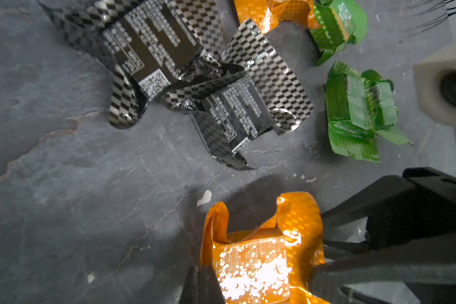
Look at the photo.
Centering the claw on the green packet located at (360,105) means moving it 5.5 inches to the right and 2.0 inches up.
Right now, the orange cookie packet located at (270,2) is 6.6 inches from the gripper tips.
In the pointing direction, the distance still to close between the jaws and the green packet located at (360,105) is 4.5 inches.
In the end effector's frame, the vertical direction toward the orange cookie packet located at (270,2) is up.
